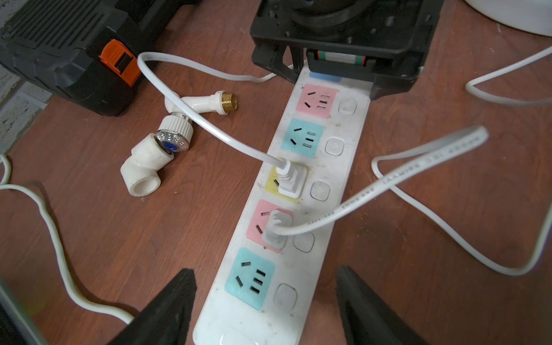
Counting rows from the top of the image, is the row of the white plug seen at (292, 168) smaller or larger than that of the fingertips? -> The row number is smaller for the white plug seen at (292, 168).
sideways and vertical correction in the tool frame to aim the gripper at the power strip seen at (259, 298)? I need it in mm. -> Move the gripper 8 mm left and 59 mm down.
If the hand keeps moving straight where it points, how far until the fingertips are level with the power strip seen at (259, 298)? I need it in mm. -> Estimated 29 mm.
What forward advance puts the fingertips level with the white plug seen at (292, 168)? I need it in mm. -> 70 mm in the pointing direction.
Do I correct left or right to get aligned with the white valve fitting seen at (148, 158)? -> Left, I think.
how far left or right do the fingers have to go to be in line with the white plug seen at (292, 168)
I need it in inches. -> Just about 0.6 in right.
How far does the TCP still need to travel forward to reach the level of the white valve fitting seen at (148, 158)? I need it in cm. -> About 13.9 cm, forward only.
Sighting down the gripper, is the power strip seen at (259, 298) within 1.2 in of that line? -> no
